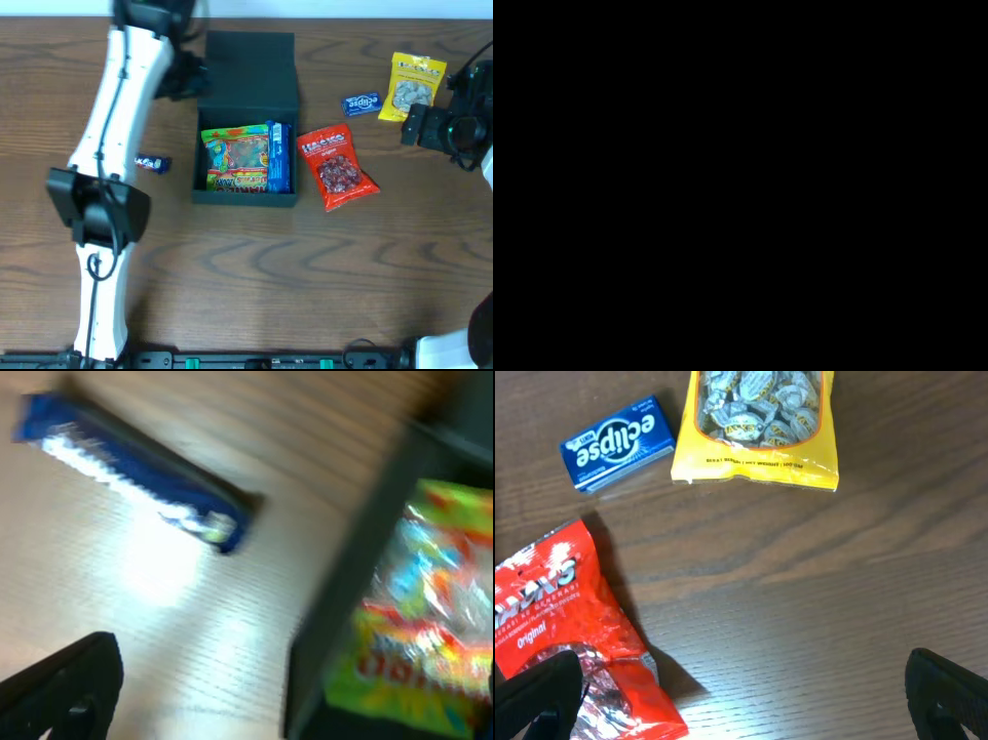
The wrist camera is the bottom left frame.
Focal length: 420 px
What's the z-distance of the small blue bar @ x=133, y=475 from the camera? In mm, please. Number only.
238
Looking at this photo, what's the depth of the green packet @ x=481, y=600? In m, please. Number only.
0.258
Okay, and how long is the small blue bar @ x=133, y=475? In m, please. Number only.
0.141
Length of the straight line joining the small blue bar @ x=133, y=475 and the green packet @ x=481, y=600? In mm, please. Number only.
220
